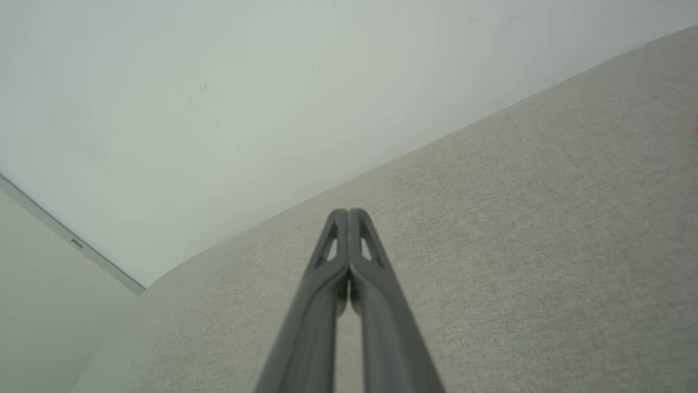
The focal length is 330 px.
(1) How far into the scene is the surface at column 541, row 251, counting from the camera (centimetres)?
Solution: Close to 23.4 centimetres.
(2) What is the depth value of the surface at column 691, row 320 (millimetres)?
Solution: It's about 161 millimetres away.
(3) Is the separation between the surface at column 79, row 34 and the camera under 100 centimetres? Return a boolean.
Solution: true
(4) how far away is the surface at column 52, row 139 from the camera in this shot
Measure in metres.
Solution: 0.791 metres, roughly.
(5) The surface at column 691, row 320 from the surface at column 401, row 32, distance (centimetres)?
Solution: 52.6 centimetres or so.
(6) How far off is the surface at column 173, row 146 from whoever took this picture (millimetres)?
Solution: Looks like 750 millimetres.
